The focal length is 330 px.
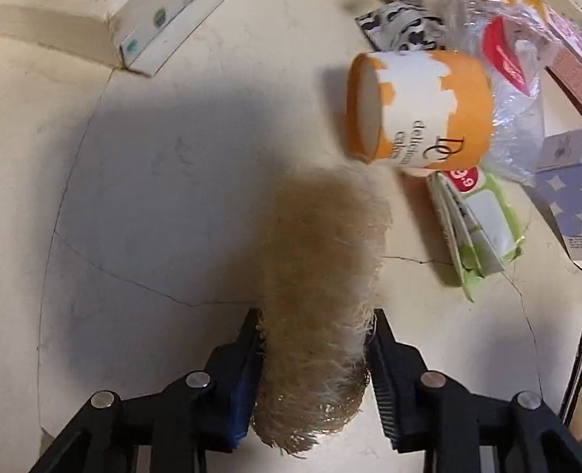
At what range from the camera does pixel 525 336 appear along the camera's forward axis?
0.16 m

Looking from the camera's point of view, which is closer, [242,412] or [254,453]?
[242,412]

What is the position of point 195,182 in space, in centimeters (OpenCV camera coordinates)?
(-4.4, -2.5, 14.8)

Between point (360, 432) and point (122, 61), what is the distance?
222mm

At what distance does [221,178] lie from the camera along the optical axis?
0.15 m

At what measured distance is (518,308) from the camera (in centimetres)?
16.5

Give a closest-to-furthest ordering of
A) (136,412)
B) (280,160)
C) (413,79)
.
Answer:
(136,412) < (413,79) < (280,160)

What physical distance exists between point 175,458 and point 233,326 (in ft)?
0.26

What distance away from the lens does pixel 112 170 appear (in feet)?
0.47

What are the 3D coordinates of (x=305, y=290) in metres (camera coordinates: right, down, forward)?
(0.004, 0.016, 0.096)

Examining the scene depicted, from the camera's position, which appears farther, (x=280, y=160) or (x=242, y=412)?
(x=280, y=160)

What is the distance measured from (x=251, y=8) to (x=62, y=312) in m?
0.20

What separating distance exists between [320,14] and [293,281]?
180 mm

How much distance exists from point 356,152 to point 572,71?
0.24m

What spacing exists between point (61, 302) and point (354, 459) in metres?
0.16

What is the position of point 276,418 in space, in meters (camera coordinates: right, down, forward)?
(-0.006, 0.057, 0.094)

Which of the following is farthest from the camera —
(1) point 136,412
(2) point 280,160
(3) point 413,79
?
(2) point 280,160

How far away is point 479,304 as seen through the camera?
160 mm

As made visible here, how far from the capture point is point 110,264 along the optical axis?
5.24 inches

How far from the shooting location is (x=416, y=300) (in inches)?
6.05

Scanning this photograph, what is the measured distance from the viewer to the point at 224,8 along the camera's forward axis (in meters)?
0.17

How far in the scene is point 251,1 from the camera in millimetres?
177
